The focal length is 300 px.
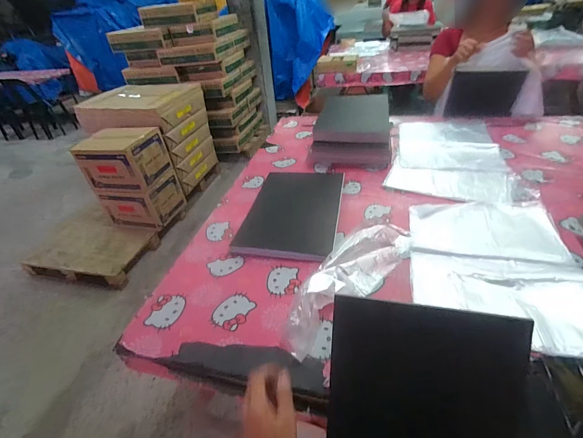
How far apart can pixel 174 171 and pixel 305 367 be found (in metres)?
2.157

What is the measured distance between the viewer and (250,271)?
0.701m

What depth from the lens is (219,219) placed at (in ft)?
2.887

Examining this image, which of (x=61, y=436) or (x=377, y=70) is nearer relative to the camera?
(x=61, y=436)

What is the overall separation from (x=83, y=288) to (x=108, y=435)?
3.275 feet

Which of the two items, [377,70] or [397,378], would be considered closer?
[397,378]

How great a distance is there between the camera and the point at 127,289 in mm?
1935

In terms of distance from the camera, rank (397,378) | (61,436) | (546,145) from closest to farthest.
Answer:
(397,378) < (546,145) < (61,436)

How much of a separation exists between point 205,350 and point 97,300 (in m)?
1.702

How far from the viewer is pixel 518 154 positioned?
1027 millimetres

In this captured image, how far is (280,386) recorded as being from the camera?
1.419 ft

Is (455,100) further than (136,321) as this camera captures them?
Yes

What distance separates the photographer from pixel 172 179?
230.3cm

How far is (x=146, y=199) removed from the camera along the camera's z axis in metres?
2.074

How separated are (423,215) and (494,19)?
126.1 cm

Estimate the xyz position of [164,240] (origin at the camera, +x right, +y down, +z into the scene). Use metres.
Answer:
(-0.988, 0.169, 2.358)

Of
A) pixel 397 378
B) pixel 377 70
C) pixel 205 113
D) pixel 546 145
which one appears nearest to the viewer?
pixel 397 378

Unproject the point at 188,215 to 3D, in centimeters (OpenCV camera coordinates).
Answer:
(-90.3, -3.2, 264.5)

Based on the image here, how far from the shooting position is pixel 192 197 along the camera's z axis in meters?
2.664

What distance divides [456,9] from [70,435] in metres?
2.622

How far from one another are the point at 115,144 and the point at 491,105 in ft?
7.016

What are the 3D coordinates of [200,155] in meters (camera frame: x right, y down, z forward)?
(-0.815, -0.570, 2.706)

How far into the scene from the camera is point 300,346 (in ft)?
1.717
